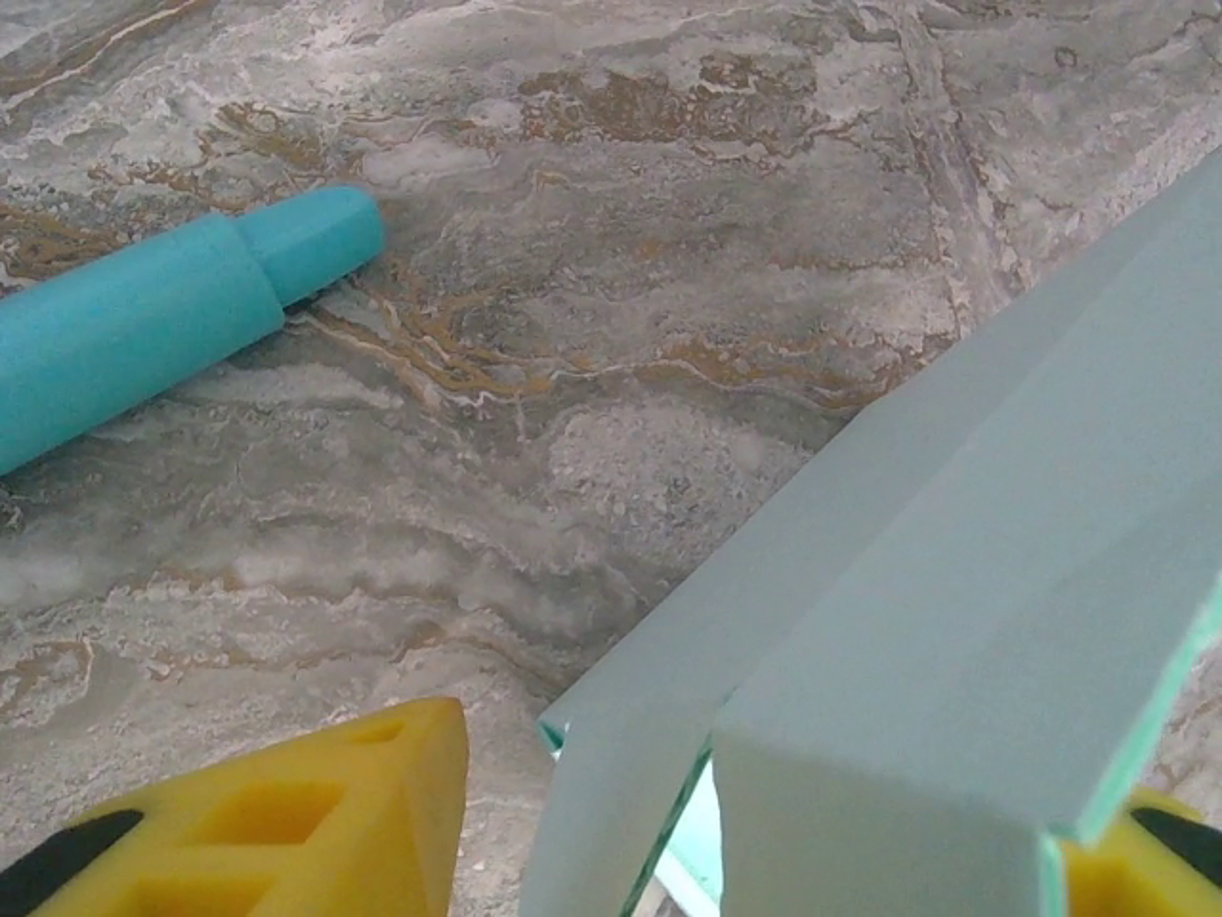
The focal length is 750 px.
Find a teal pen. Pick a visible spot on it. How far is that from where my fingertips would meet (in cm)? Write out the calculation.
Where the fingertips would meet: pixel (630, 741), depth ≈ 9.3 cm
Teal pen: pixel (125, 325), depth ≈ 16.8 cm
Forward = object depth - fingertip depth = 16.8 - 9.3 = 7.5 cm
Right of the fingertips ≈ -11.4 cm
Down from the fingertips ≈ -6.5 cm
Distance = sqrt(forward^2 + right^2 + down^2) = sqrt(7.5^2 + (-11.4)^2 + (-6.5)^2) = 15.1 cm
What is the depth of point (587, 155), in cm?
24.9
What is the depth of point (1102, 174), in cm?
32.4
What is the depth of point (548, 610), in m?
0.21
